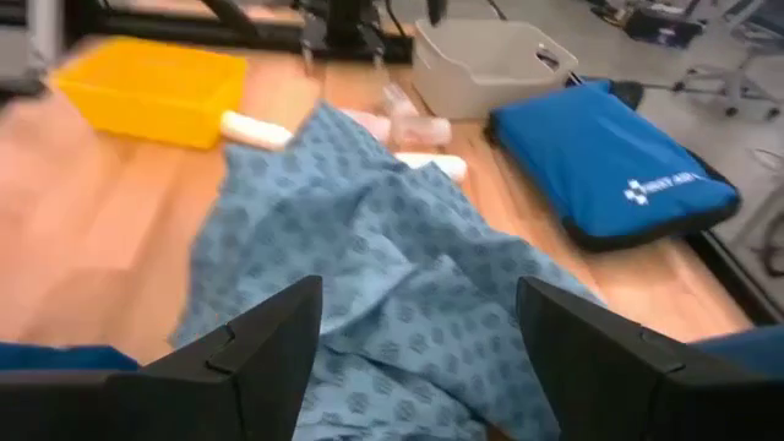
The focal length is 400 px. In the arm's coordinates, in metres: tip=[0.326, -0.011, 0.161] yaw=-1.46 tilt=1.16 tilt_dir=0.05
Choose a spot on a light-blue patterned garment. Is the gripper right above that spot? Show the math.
Light-blue patterned garment: at (327, 212)
Spot straight below the gripper: (384, 416)
Offset right in the image ≈ -0.036 m
Offset up in the image ≈ 0.100 m
Image right, in the arm's axes = (cos(yaw), sin(yaw)) = (cos(-1.46), sin(-1.46)) = (0.111, -0.994)
Image up, in the arm's axes = (-sin(yaw), cos(yaw)) = (0.994, 0.111)
Move = offset right × image right + offset up × image up = -0.036 × (0.111, -0.994) + 0.100 × (0.994, 0.111) = (0.095, 0.047) m
Target = tip + move = (0.326, -0.011) + (0.095, 0.047) = (0.421, 0.036) m
Distance to move = √(0.095² + 0.047²) = 0.106 m
Lined up (within 0.02 m)? 0.106 ≥ 0.02, so no
